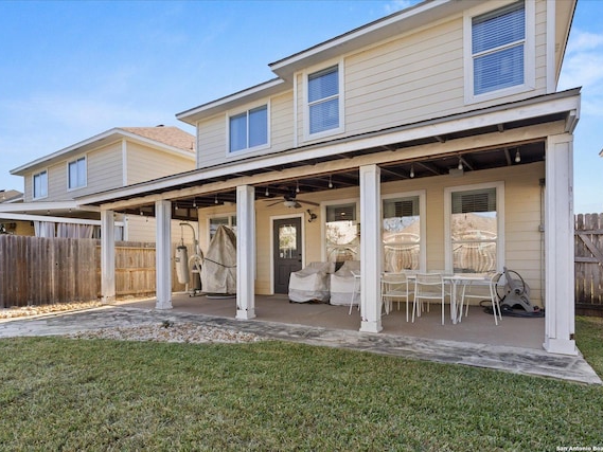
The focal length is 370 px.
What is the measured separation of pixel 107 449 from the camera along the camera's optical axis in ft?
7.72

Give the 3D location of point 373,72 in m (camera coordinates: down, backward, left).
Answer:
(-3.03, -7.18, -1.43)

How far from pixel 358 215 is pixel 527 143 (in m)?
4.26

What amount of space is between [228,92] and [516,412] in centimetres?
890

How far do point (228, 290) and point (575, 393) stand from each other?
8.01m

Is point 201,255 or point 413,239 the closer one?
point 413,239

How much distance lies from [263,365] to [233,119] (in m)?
7.46

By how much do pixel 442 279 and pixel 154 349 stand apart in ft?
14.0

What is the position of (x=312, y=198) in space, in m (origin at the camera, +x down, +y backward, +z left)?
(-0.68, -8.99, -0.27)

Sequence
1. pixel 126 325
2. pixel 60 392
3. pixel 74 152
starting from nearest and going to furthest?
pixel 60 392 < pixel 126 325 < pixel 74 152

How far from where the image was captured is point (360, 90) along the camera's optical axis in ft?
24.0

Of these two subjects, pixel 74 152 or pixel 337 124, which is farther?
pixel 74 152

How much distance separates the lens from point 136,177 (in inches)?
521

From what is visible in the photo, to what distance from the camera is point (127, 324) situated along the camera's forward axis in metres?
6.52

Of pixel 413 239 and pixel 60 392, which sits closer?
pixel 60 392

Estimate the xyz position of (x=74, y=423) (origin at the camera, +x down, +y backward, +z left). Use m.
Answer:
(1.44, -2.69, 1.64)

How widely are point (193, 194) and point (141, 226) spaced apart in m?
6.97

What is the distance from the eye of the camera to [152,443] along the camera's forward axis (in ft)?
7.92

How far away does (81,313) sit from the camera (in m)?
7.84

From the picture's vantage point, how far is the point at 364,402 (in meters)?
2.91

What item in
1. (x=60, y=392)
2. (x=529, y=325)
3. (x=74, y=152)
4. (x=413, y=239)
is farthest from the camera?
(x=74, y=152)

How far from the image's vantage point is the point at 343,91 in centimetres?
749

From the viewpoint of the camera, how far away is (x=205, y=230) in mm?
11358
